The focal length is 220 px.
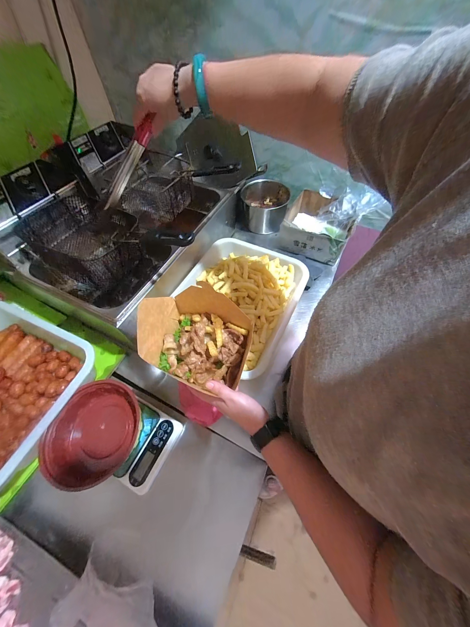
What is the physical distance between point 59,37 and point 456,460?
4.240 feet

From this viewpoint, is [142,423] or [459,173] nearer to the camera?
[459,173]

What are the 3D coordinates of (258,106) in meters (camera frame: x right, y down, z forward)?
(0.035, -0.299, 0.313)

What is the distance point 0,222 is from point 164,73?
0.46 m

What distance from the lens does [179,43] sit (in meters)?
0.63

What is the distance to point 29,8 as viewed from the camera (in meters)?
0.61

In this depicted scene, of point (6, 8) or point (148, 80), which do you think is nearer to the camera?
point (148, 80)

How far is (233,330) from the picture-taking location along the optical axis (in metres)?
0.43

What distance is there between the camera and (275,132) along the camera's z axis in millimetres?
334

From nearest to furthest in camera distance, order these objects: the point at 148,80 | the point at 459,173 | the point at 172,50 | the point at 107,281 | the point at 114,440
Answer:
the point at 459,173
the point at 148,80
the point at 114,440
the point at 107,281
the point at 172,50

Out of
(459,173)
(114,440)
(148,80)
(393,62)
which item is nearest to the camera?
(459,173)

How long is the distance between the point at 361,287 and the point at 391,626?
31.1cm

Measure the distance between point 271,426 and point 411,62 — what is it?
43.0cm

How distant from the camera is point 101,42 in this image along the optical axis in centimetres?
68.0

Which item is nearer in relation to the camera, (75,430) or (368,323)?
(368,323)

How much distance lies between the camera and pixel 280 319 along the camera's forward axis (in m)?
0.53

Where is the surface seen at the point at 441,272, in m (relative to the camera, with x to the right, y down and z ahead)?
(0.161, -0.032, 0.169)

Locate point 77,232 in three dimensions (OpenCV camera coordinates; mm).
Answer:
(-437, -224, 599)

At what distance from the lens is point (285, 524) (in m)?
1.03

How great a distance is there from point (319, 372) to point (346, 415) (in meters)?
0.05

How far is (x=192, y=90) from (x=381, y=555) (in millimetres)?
644

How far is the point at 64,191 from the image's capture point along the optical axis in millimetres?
522

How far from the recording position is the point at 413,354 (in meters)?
0.16
